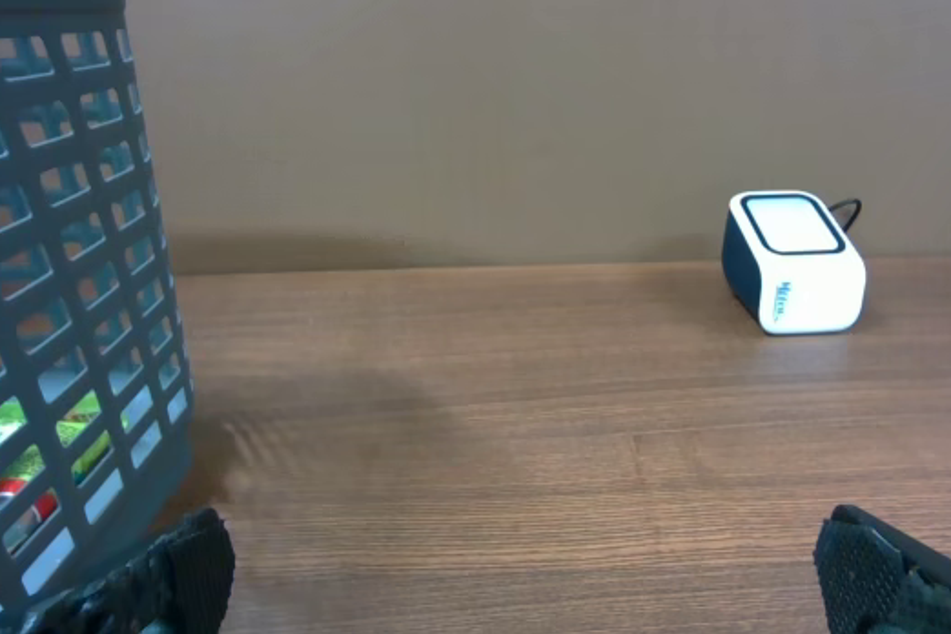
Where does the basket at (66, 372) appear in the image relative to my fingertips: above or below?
above
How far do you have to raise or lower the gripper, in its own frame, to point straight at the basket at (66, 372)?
down by 5.2 cm
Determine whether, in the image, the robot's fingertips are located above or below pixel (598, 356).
below
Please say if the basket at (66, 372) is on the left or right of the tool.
left
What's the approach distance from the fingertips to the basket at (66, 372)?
14.2 cm
